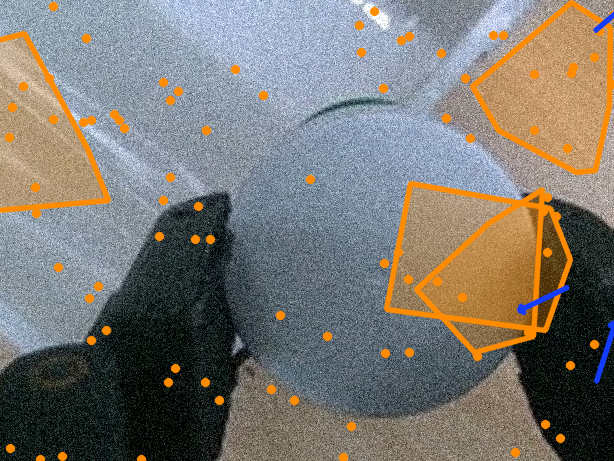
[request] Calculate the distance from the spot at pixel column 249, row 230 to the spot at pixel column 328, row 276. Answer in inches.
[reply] 0.4
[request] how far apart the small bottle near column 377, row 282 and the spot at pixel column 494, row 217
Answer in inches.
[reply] 0.6
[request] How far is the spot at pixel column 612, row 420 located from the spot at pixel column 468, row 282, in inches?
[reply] 0.9
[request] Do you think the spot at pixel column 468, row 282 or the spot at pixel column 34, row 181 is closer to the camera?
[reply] spot at pixel column 468, row 282
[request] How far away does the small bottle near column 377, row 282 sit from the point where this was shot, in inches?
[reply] 3.4
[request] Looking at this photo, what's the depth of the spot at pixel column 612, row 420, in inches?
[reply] 2.9
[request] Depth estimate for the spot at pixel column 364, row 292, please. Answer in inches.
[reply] 3.5
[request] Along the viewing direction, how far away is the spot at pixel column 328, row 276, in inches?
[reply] 3.5
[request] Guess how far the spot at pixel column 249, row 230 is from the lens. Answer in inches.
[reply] 3.5
